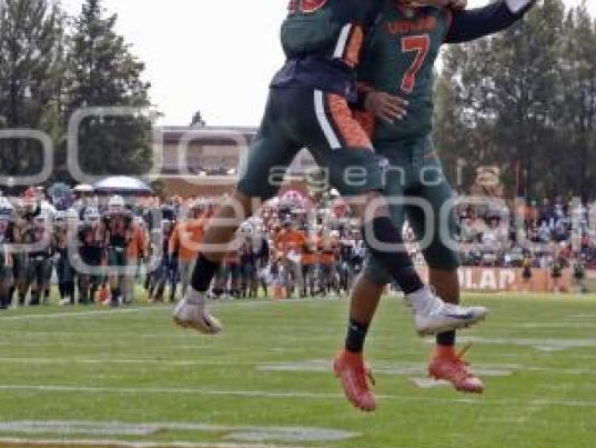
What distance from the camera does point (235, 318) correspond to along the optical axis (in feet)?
75.8

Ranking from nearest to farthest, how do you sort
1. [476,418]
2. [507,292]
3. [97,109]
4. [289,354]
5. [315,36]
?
[315,36] < [476,418] < [289,354] < [507,292] < [97,109]

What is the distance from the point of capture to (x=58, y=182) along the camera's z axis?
55.1 metres

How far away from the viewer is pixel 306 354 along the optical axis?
52.1ft

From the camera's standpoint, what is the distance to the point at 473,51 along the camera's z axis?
69506 millimetres

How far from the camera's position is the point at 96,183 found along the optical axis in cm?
4989

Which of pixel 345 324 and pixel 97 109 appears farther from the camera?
pixel 97 109

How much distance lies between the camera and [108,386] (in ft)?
39.6

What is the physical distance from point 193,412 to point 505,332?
1065 centimetres

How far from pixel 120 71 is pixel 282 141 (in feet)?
177

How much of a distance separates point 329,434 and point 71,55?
171 ft

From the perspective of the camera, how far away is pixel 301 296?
35819mm

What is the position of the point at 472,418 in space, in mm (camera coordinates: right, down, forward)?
(1030, 1148, 10268)

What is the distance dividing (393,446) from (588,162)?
203 feet

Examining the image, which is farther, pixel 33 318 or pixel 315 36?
pixel 33 318

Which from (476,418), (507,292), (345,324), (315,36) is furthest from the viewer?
(507,292)

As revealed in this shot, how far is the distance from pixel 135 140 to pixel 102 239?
3139 centimetres

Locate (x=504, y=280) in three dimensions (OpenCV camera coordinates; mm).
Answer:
(5172, 1418, 43449)

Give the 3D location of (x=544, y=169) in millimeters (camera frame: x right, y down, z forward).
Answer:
(9849, -2174, 69230)

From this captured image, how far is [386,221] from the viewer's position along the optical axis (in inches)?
316

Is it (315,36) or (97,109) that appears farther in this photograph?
(97,109)

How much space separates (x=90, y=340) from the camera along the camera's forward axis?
1754 cm

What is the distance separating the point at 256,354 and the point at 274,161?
749 cm
